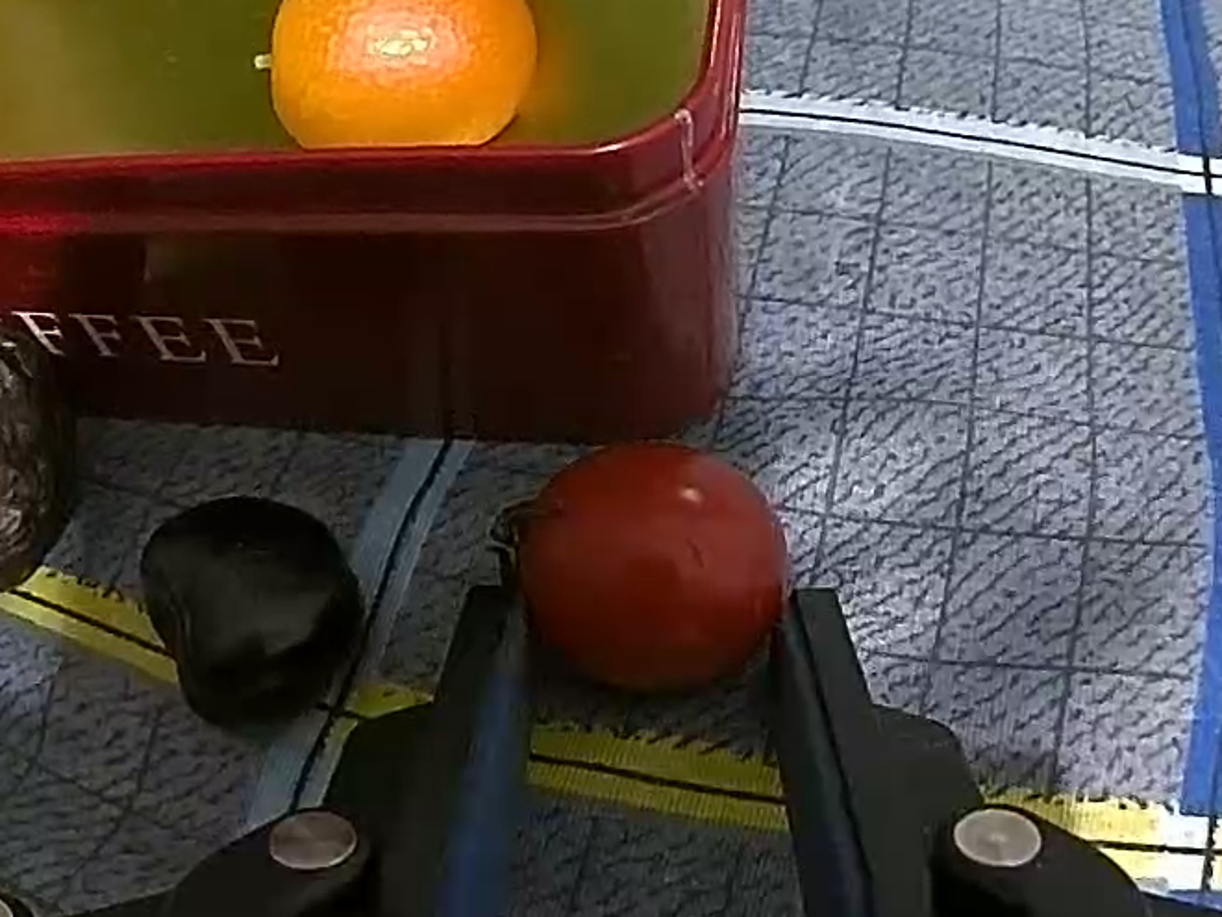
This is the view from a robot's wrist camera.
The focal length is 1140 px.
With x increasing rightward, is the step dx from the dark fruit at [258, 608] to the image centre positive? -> yes
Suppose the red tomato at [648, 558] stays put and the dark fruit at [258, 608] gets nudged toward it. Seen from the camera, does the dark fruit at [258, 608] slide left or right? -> right
